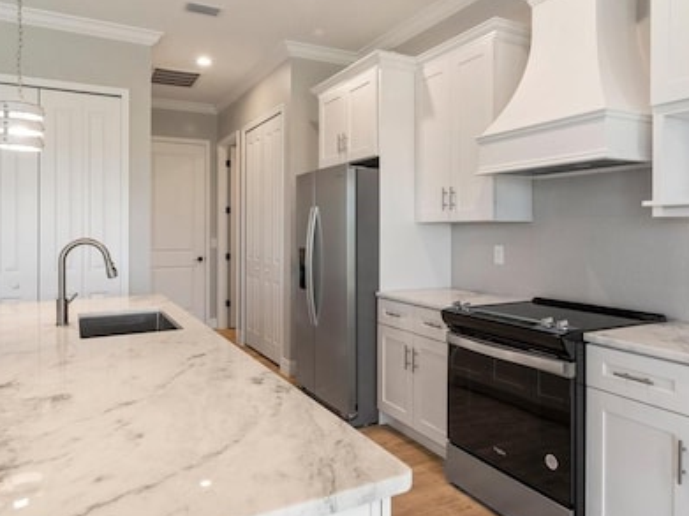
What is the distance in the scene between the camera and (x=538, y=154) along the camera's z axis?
2.57 m

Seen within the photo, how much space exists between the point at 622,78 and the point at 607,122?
0.92ft

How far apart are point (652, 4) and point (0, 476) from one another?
2543 millimetres

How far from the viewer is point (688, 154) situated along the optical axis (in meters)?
2.24

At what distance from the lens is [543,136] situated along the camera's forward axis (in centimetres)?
255

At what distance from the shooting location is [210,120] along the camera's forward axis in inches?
271

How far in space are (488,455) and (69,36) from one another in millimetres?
4049

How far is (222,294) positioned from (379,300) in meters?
3.80

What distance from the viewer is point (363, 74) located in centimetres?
376

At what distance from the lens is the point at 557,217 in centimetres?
296

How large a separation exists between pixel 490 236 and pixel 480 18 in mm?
1406

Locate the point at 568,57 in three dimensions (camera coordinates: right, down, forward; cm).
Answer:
(102, -92, 249)

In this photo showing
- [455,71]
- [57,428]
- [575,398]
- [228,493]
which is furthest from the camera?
[455,71]

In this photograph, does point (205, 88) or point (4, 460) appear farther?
point (205, 88)

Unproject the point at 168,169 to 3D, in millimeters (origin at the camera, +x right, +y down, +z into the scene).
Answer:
(-2084, -1052, 6641)

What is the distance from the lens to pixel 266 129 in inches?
208

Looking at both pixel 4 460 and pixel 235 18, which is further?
pixel 235 18

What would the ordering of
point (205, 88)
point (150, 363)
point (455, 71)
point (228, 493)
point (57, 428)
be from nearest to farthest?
point (228, 493) < point (57, 428) < point (150, 363) < point (455, 71) < point (205, 88)

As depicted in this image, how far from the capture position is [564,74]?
2491 mm

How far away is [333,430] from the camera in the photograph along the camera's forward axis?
1.07 metres

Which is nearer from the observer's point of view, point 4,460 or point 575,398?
point 4,460

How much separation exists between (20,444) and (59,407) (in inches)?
8.6

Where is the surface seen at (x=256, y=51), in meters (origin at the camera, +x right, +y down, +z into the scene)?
(-0.76, -1.80, 4.83)
